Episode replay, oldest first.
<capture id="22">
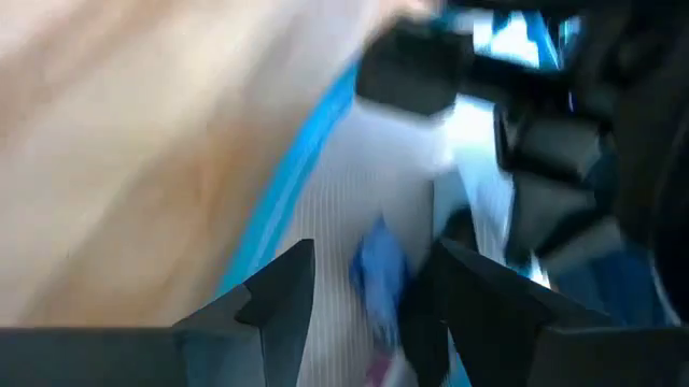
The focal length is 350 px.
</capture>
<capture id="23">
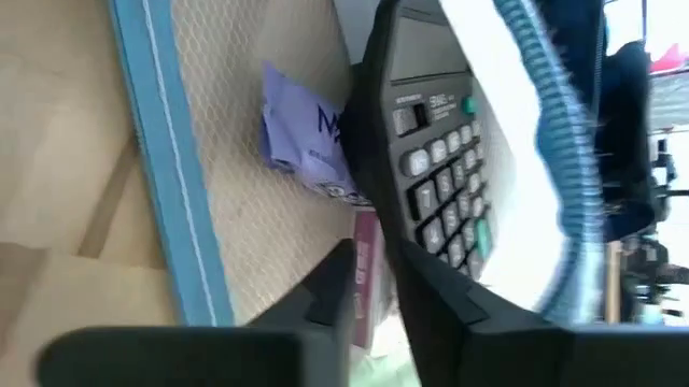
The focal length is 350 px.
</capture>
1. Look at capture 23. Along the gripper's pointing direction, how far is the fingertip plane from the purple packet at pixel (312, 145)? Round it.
about 3 centimeters
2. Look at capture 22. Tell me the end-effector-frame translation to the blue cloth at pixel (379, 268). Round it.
right 1 centimeter, down 3 centimeters, forward 4 centimeters
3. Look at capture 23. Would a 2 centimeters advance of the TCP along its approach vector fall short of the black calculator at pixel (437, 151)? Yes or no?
yes
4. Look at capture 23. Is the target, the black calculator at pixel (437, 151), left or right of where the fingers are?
right
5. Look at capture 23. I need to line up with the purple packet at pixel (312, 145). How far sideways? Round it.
left 2 centimeters
